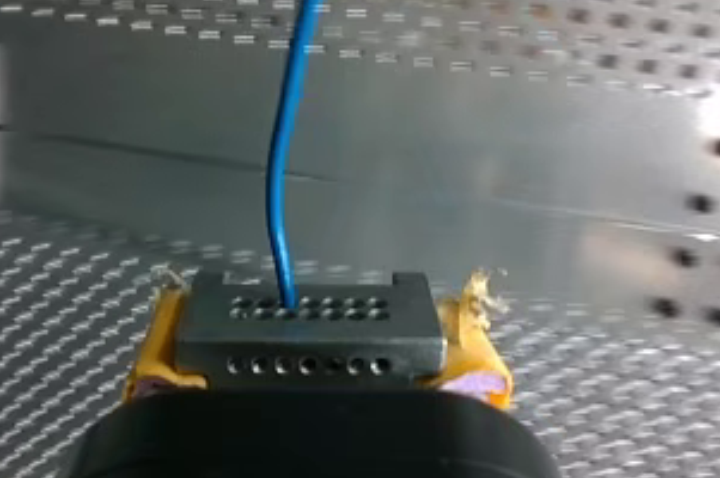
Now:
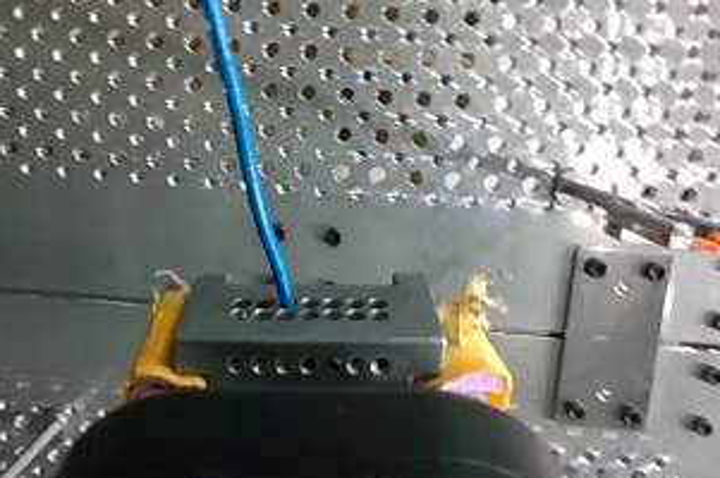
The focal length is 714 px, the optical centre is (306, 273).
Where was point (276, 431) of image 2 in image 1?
on the gripper
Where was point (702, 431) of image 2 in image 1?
out of view
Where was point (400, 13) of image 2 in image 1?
out of view
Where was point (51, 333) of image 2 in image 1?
[444, 238]
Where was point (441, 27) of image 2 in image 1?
out of view
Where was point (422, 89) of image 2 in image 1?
out of view
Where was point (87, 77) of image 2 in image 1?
out of view
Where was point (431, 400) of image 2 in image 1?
on the gripper
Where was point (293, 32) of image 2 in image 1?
out of view
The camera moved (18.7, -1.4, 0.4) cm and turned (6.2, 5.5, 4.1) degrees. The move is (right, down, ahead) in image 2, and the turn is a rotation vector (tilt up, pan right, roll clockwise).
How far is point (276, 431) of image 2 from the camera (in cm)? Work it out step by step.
Match in image 1: it moves with the camera, so can't triangulate
Depth ≈ 8.2 cm
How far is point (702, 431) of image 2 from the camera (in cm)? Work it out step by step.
Match in image 1: out of view, so can't triangulate
Depth ≈ 40.0 cm
